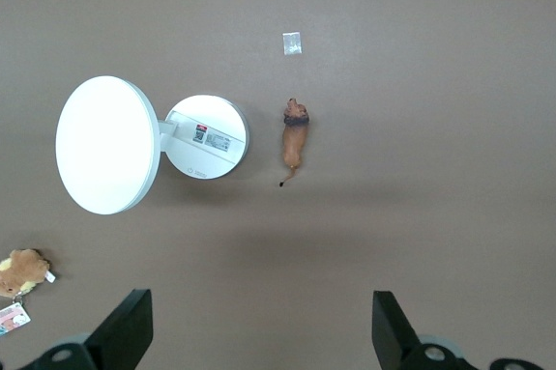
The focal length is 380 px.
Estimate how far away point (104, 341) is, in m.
0.114
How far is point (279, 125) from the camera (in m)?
0.543
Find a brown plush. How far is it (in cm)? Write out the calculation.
Location: (20, 271)
Edges: (7, 259), (31, 289)
Span in the image = sqrt((31 - 7)^2 + (289 - 259)^2) = 38 px
Real span: about 5.8 cm
Depth = focal length * real span / span in the image = 380 * 5.8 / 38 = 58.0 cm
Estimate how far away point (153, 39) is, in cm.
53.3
